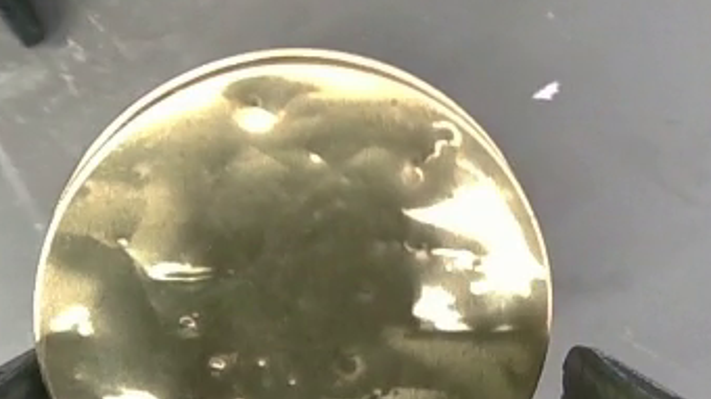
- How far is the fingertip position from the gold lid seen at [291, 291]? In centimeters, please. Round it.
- 3 centimeters
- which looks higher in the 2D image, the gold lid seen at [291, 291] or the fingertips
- the gold lid seen at [291, 291]
